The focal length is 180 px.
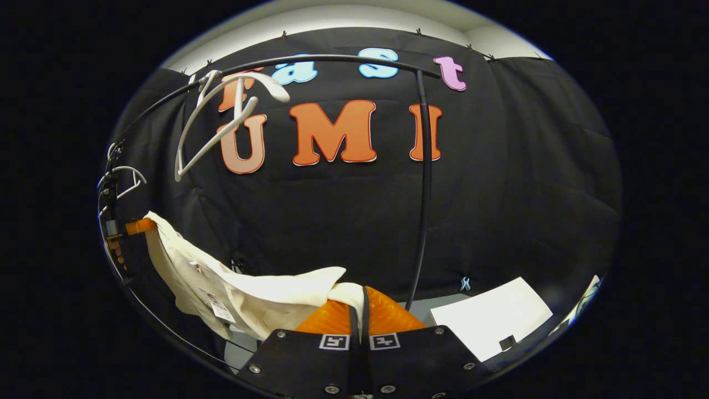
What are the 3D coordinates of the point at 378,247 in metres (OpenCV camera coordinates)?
(0.145, 0.308, 1.039)

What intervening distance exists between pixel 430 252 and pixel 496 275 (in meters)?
0.867

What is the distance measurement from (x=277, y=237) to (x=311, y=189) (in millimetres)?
429

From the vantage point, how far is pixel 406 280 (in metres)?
1.148

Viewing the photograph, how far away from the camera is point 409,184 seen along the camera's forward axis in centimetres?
88.3

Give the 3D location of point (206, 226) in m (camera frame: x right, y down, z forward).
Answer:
(-0.958, 0.172, 0.831)

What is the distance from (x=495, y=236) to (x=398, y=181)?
3.151 feet

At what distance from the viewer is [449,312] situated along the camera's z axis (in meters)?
0.468

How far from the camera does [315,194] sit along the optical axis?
89.8 cm

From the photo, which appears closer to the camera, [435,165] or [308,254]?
[435,165]

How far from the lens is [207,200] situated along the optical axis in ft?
2.805

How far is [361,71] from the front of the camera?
0.634 meters

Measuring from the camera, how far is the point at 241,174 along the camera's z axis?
83.5cm

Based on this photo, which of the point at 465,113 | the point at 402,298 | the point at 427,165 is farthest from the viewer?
the point at 402,298

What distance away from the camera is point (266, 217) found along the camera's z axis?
3.123ft

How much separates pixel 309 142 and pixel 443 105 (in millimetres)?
734

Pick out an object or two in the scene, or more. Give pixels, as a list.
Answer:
- white sheet (490, 316)
- black rail (332, 57)

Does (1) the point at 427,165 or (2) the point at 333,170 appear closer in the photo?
(1) the point at 427,165
